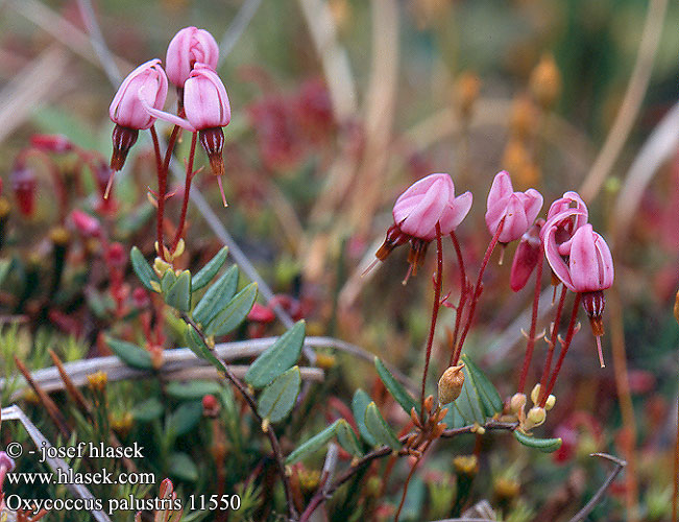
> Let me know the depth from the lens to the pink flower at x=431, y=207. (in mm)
111 mm
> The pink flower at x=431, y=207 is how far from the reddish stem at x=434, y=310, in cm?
1.2 cm
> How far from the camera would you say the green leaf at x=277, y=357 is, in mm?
122 mm
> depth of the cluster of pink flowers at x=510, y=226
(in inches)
4.5 in
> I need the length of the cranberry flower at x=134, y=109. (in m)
0.016 m
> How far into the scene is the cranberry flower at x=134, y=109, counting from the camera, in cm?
11.1 cm
